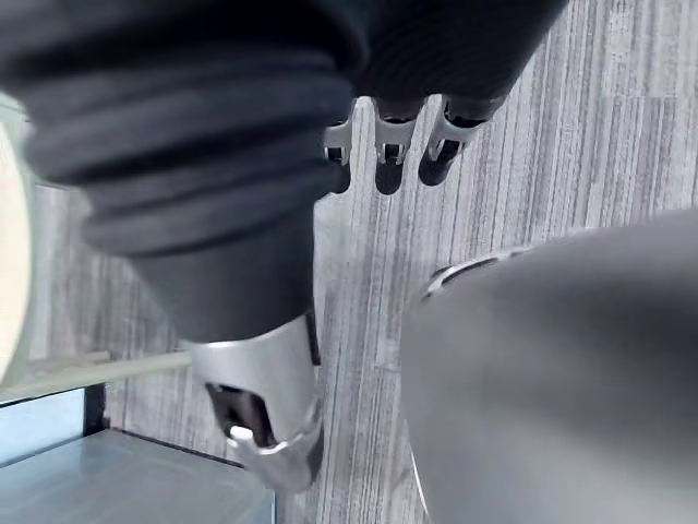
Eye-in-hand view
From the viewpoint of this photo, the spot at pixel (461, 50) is 0.07 meters away.
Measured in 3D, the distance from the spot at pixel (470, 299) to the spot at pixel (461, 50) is 0.08 meters.
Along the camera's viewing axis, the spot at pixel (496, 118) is 0.57 meters out.
